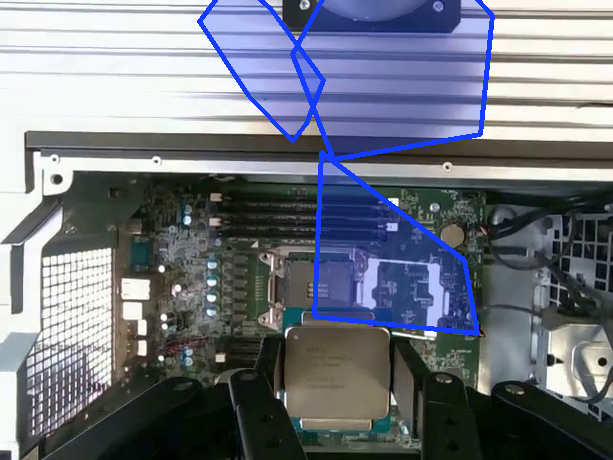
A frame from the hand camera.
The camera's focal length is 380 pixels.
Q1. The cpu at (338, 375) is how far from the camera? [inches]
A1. 6.1

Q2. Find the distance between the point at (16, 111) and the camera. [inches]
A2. 7.0

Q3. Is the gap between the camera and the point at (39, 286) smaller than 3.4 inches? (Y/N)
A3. N

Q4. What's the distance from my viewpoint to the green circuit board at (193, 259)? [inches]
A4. 13.1

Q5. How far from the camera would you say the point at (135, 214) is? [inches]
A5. 12.4

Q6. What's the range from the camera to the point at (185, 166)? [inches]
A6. 7.1

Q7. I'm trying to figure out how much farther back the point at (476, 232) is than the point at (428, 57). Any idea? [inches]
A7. 6.2

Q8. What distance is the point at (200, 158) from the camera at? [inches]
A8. 7.1

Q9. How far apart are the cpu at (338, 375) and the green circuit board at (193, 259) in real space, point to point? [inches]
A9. 8.5

